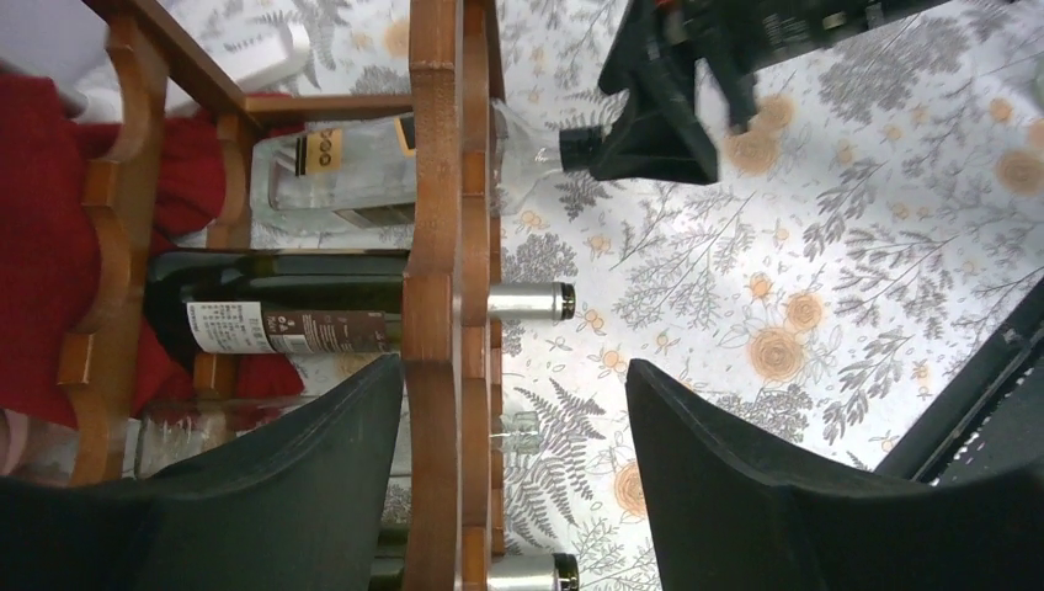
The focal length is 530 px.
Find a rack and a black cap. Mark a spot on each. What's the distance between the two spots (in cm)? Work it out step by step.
Rack: pixel (451, 335), depth ≈ 16.0 cm
Black cap: pixel (581, 138), depth ≈ 35.0 cm
Difference across the image ≈ 13.2 cm
Depth difference = 35.0 - 16.0 = 19.0 cm
Total distance = √(difference across the image² + depth difference²) = √(13.2² + 19.0²) = 23.1 cm
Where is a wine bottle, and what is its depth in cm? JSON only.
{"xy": [236, 302], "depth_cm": 34.2}
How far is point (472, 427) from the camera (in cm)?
26.9
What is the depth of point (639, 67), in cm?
22.4
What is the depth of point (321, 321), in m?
0.348
